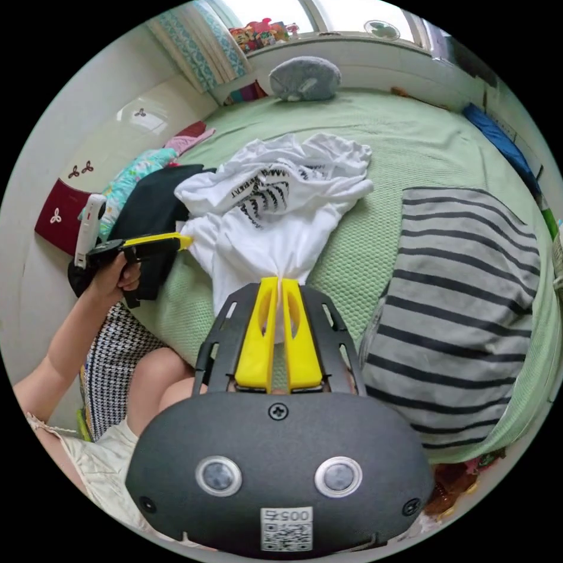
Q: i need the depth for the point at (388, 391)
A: 13.7 cm
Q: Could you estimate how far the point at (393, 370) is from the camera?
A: 14.3 cm
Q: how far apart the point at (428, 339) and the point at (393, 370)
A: 5.2 cm
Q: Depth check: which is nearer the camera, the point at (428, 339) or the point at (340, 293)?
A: The point at (428, 339)
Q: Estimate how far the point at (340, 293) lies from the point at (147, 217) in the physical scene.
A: 50.2 cm
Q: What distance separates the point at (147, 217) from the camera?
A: 34.6 cm
